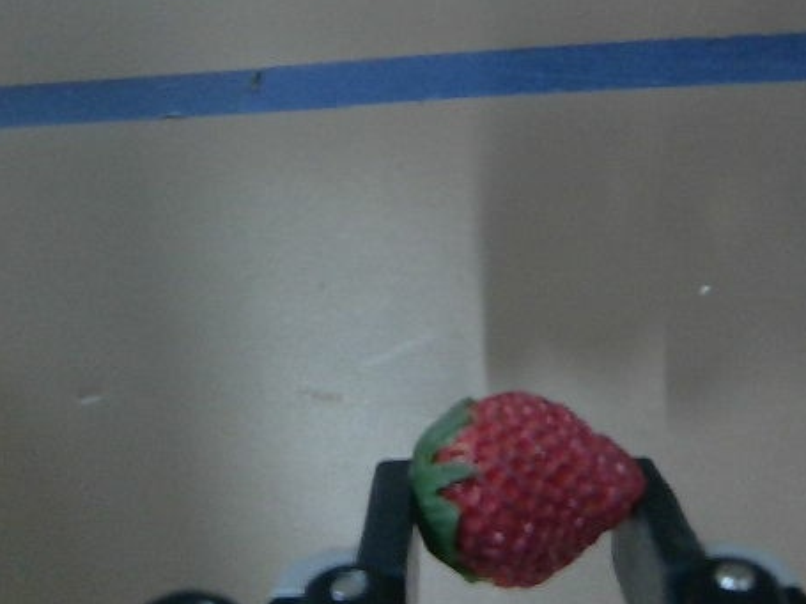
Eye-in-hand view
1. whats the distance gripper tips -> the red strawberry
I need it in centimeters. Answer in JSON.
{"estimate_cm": 3}
